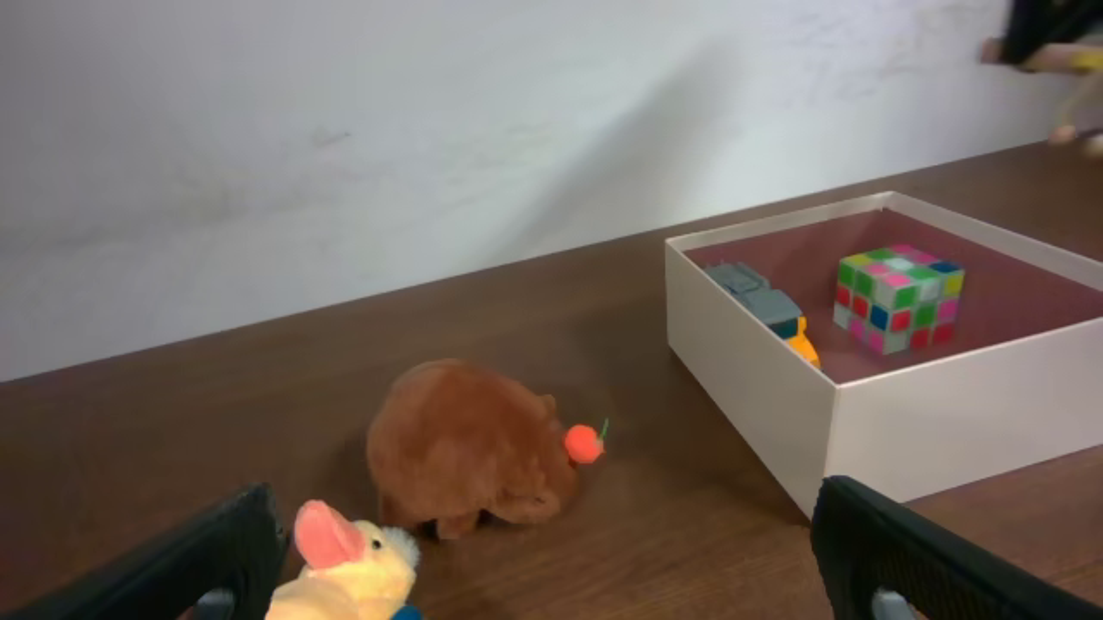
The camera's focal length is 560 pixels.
Is the width of the brown plush near (x=469, y=443) above 20cm? Return a boolean. false
In this picture, how far from the camera is the yellow plush near (x=345, y=560) in cm? 24.7
Where along the depth axis is the brown plush near (x=469, y=443), counting from the camera in cm? 28.3
